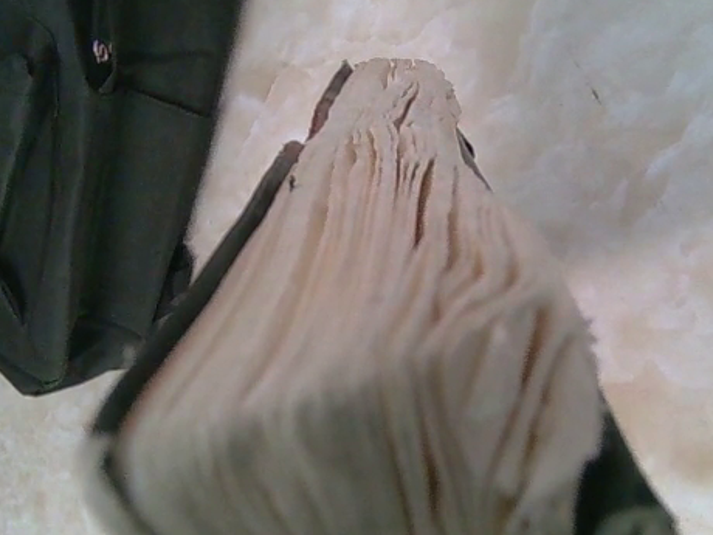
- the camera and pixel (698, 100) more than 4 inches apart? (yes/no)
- Yes.
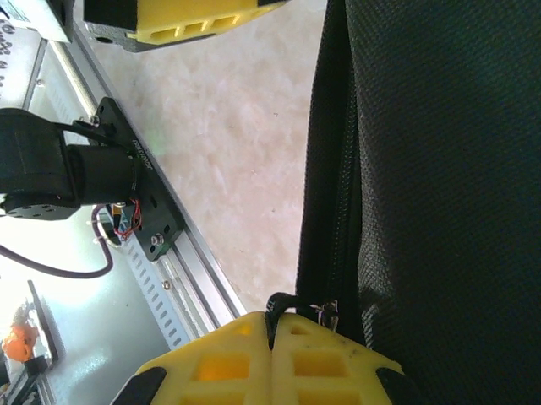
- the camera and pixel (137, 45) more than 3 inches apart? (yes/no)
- Yes.
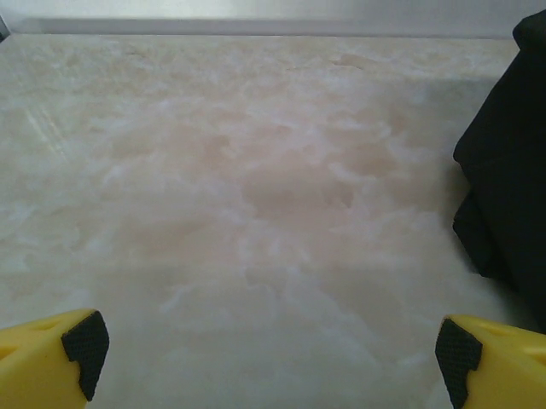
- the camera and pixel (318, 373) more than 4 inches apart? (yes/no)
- Yes.
